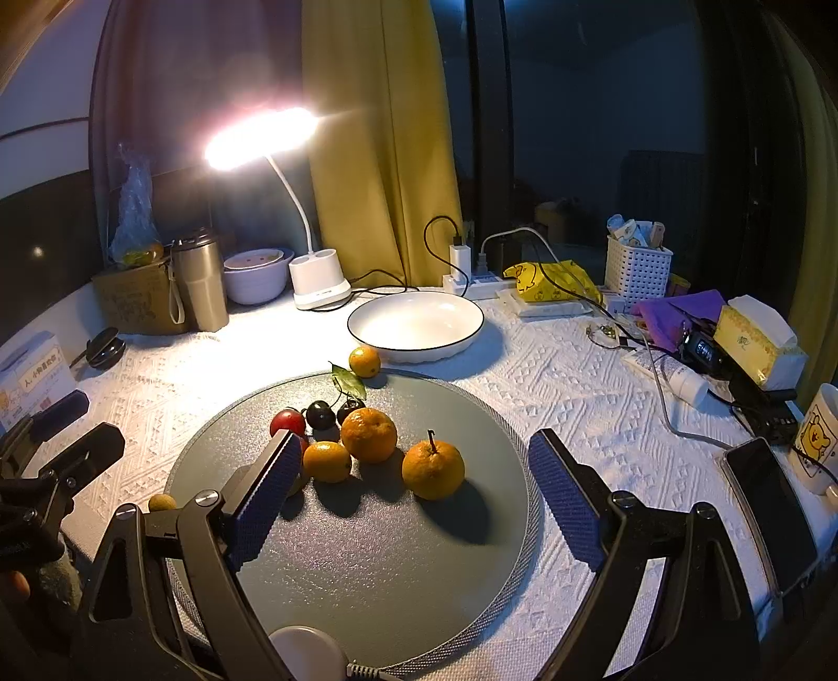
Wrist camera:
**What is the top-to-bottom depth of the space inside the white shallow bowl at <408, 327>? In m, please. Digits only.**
0.025

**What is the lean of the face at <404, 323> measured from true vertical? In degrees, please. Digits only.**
86

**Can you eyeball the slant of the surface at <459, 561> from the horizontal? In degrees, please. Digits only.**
0

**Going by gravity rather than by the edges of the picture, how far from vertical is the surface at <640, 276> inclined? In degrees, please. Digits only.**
0

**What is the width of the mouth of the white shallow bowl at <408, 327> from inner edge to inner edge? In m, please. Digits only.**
0.171

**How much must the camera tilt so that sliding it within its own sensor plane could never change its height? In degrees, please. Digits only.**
61

